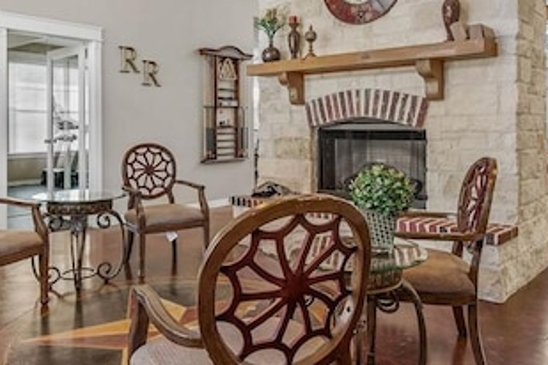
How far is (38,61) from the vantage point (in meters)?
7.66

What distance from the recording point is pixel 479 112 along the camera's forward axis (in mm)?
3533

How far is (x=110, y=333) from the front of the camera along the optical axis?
2827 mm

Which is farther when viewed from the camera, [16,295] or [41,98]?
[41,98]

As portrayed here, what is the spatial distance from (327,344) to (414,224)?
150 cm

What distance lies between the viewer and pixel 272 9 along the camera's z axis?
4565mm

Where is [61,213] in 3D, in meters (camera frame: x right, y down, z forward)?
(-1.39, 0.19, 3.29)

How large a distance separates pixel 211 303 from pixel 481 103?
9.50ft

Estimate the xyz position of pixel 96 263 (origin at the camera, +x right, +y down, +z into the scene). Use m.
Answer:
(-1.47, 0.65, 4.21)

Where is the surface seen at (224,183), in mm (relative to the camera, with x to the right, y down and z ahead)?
(-699, -6, 7044)

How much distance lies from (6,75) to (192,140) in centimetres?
240

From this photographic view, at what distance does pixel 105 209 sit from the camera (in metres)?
3.44

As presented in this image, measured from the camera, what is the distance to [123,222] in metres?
3.93

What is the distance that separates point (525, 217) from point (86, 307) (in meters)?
2.97

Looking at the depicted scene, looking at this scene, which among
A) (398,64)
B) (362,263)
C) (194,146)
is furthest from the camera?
(194,146)

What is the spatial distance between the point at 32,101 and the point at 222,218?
3.53m

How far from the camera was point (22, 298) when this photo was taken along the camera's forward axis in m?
3.35

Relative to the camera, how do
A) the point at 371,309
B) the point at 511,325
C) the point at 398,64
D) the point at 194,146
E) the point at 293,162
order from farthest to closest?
the point at 194,146, the point at 293,162, the point at 398,64, the point at 511,325, the point at 371,309

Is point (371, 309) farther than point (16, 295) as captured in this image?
No

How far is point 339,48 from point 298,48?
0.37 metres

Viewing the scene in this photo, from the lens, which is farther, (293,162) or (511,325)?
(293,162)

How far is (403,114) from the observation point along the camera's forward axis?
3.88 m

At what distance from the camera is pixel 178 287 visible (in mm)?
3628
